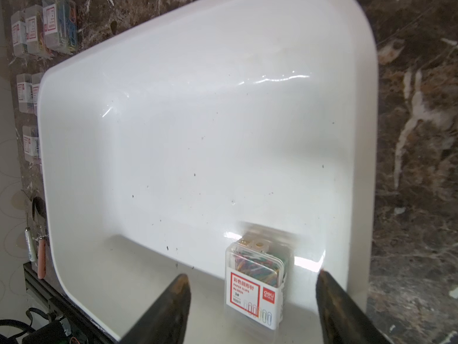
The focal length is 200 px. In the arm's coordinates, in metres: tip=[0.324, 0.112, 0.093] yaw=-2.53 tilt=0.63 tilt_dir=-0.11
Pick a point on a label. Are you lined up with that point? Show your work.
Label: at (254, 298)
Going straight down, the gripper lands at: (299, 232)
Offset right in the image ≈ -0.029 m
Offset up in the image ≈ -0.048 m
Image right, in the arm's axes = (cos(yaw), sin(yaw)) = (cos(-2.53), sin(-2.53)) = (-0.819, -0.574)
Image up, in the arm's axes = (-sin(yaw), cos(yaw)) = (0.574, -0.819)
Move = offset right × image right + offset up × image up = -0.029 × (-0.819, -0.574) + (-0.048) × (0.574, -0.819) = (-0.004, 0.056) m
New position = tip + move = (0.324, 0.112) + (-0.004, 0.056) = (0.320, 0.168) m
Distance to move = √((-0.004)² + 0.056²) = 0.056 m
Lined up (within 0.02 m)? 0.056 ≥ 0.02, so no
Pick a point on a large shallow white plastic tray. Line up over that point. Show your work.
Large shallow white plastic tray: at (209, 121)
Going straight down, the gripper lands at: (299, 232)
Offset right in the image ≈ -0.089 m
Offset up in the image ≈ 0.091 m
Image right, in the arm's axes = (cos(yaw), sin(yaw)) = (cos(-2.53), sin(-2.53)) = (-0.819, -0.574)
Image up, in the arm's axes = (-sin(yaw), cos(yaw)) = (0.574, -0.819)
Move = offset right × image right + offset up × image up = -0.089 × (-0.819, -0.574) + 0.091 × (0.574, -0.819) = (0.125, -0.023) m
New position = tip + move = (0.324, 0.112) + (0.125, -0.023) = (0.449, 0.089) m
Distance to move = √(0.125² + (-0.023)²) = 0.127 m
Lined up already (within 0.02 m)? 0.127 ≥ 0.02, so no
